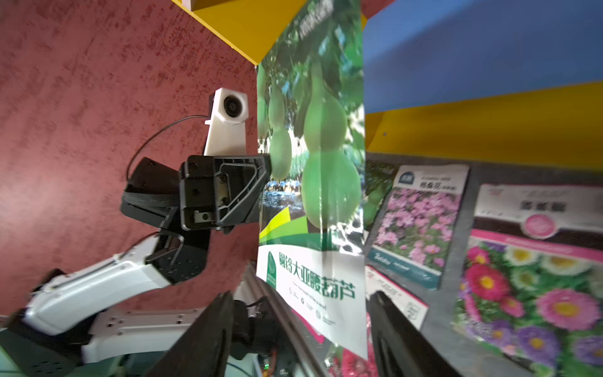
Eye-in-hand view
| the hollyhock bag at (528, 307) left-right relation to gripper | right |
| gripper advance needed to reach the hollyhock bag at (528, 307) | 74 mm |
